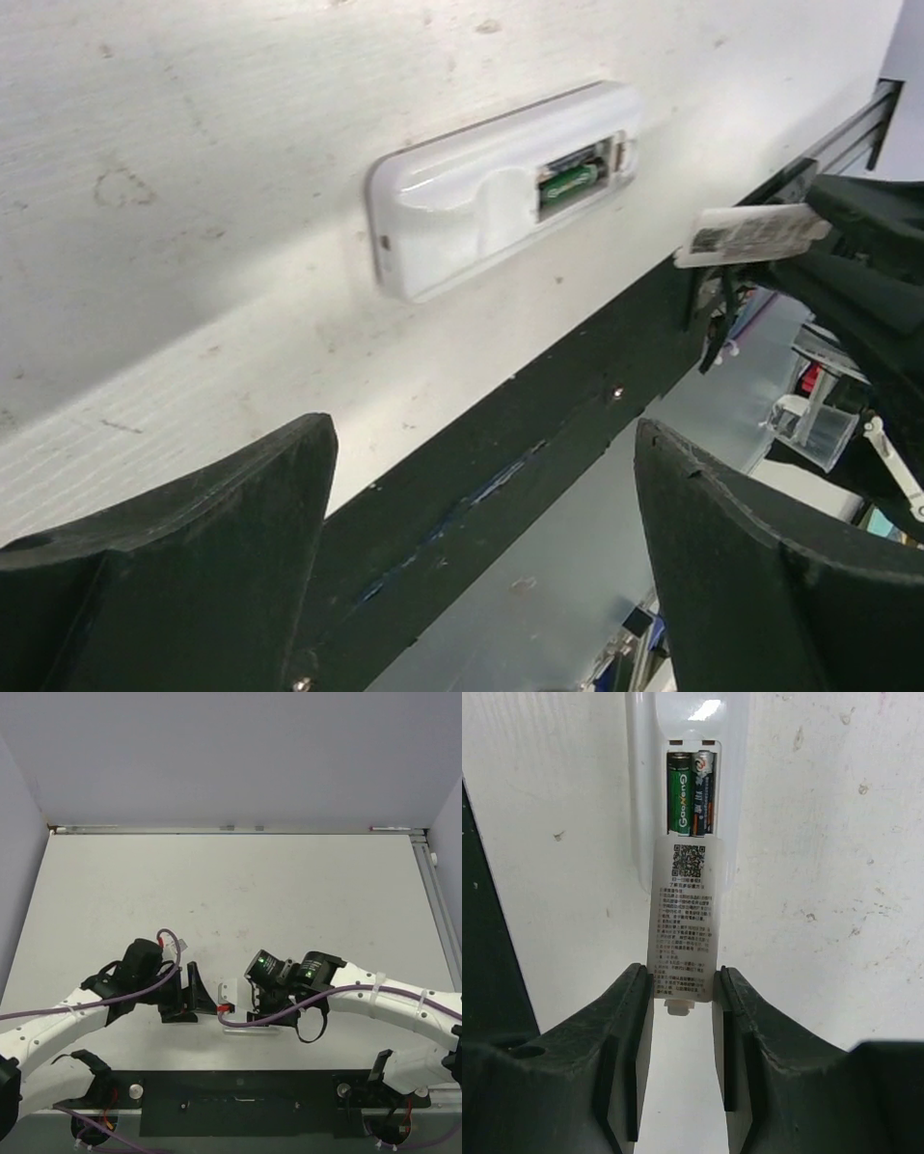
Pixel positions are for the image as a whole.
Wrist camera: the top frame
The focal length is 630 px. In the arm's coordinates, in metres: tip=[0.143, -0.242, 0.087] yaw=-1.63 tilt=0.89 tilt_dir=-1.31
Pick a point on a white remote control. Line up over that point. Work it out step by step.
White remote control: pixel (474, 196)
Where the gripper would land: (291, 309)
Offset right in the image ≈ 0.059 m
Offset up in the image ≈ 0.023 m
Image right, in the arm's axes = (cos(yaw), sin(yaw)) = (cos(-1.63), sin(-1.63)) = (-0.059, -0.998)
Image up, in the arm's axes = (-sin(yaw), cos(yaw)) = (0.998, -0.059)
Move = offset right · image right + offset up · image up = 0.059 · (-0.059, -0.998) + 0.023 · (0.998, -0.059) = (0.019, -0.060) m
Target = tip + move = (0.143, -0.242) + (0.019, -0.060) = (0.162, -0.302) m
Distance to move = √(0.019² + (-0.060)²) = 0.063 m
Lined up before moving (within 0.02 m)? 0.063 ≥ 0.02, so no
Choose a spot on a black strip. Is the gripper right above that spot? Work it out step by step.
Black strip: pixel (532, 421)
Where the gripper would land: (291, 309)
Offset right in the image ≈ 0.121 m
Offset up in the image ≈ -0.131 m
Image right, in the arm's axes = (cos(yaw), sin(yaw)) = (cos(-1.63), sin(-1.63)) = (-0.059, -0.998)
Image up, in the arm's axes = (-sin(yaw), cos(yaw)) = (0.998, -0.059)
Move = offset right · image right + offset up · image up = 0.121 · (-0.059, -0.998) + (-0.131) · (0.998, -0.059) = (-0.138, -0.113) m
Target = tip + move = (0.143, -0.242) + (-0.138, -0.113) = (0.005, -0.355) m
Distance to move = √((-0.138)² + (-0.113)²) = 0.178 m
Lined up (within 0.02 m)? 0.178 ≥ 0.02, so no
